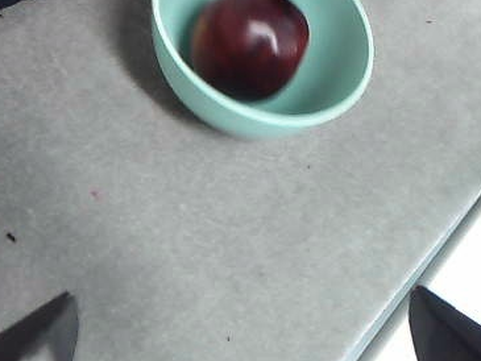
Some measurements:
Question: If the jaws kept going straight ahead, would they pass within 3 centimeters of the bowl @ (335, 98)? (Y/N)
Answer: N

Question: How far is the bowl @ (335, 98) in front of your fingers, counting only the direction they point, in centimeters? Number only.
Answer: 20.9

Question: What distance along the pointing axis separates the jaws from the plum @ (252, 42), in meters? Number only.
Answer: 0.208

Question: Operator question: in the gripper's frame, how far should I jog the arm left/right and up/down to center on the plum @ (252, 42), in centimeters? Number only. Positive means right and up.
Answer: 0.2, 2.1

